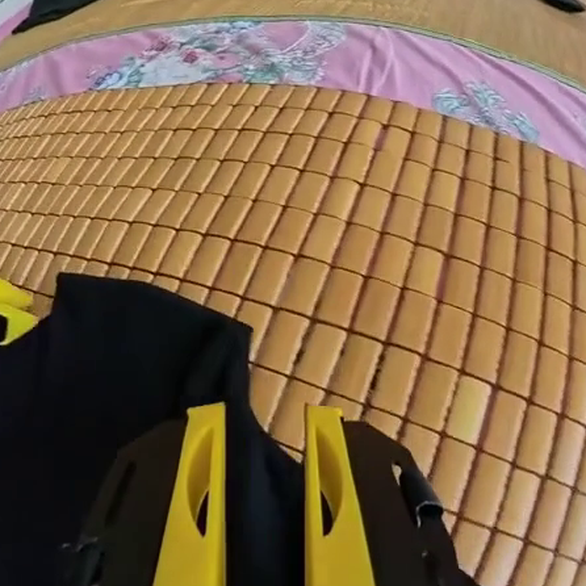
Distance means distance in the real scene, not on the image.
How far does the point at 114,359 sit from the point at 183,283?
79mm

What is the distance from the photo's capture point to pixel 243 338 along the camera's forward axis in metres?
0.243

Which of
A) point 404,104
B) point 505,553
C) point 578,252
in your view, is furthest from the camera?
point 404,104

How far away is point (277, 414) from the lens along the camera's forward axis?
8.95 inches

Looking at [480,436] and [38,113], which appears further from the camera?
[38,113]

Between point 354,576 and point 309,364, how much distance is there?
0.610 feet

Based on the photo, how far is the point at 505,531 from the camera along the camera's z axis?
17.6 centimetres

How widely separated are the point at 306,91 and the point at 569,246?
296 mm

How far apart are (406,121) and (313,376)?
0.272 meters

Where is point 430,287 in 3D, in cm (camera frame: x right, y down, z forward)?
(9.8, -0.8, 25.9)

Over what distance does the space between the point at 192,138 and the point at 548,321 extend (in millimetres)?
360

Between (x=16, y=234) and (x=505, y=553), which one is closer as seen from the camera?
(x=505, y=553)

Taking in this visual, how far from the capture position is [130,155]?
14.78 inches

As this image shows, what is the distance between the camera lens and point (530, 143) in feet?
1.092

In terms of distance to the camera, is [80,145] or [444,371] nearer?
[444,371]

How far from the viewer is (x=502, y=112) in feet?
1.180

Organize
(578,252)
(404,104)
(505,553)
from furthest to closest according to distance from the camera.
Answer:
(404,104), (578,252), (505,553)

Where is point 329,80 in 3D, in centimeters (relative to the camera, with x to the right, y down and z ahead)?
(4.2, -24.2, 39.5)

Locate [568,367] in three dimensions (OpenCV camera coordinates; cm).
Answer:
(19.9, 3.9, 22.3)

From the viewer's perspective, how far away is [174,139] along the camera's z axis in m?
0.374

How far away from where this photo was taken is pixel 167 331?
0.815 ft

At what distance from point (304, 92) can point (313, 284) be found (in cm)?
24.5

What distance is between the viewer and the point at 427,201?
11.70 inches
